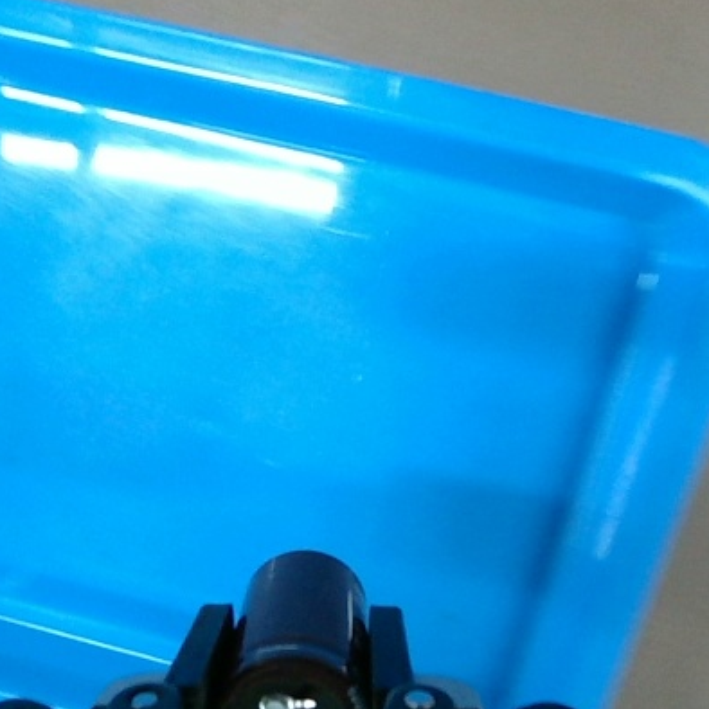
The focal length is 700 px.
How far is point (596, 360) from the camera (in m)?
0.25
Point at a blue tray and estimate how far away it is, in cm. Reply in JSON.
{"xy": [143, 308], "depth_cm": 26.0}
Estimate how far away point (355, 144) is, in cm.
23.2
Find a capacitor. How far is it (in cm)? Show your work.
Position in the image: (294, 706)
Edges: (236, 672), (366, 672)
Span in pixels = 366 − 236 = 130 px
Physical span ≈ 2.4 cm
Distance = focal length × physical span / span in pixels = 700 × 2.4 / 130 = 12.9 cm
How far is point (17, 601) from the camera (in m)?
0.30
